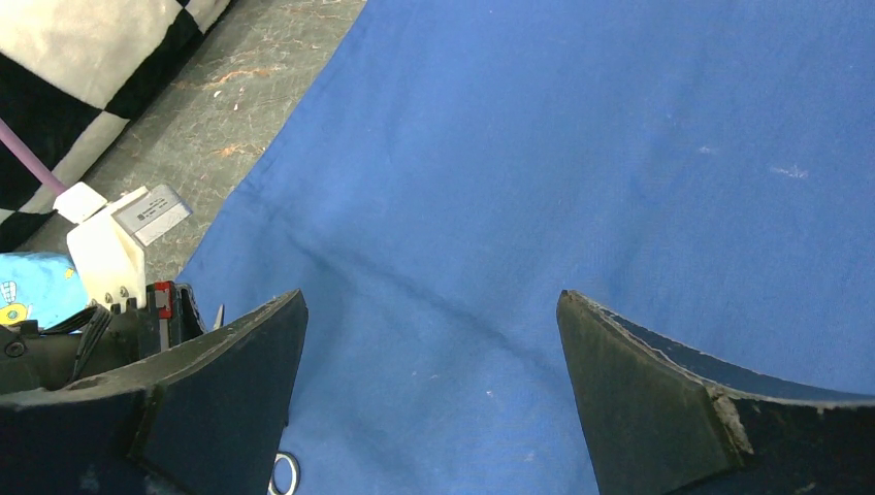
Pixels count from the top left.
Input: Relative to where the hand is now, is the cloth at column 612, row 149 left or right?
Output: right
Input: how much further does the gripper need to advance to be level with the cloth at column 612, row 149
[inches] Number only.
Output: 6.0
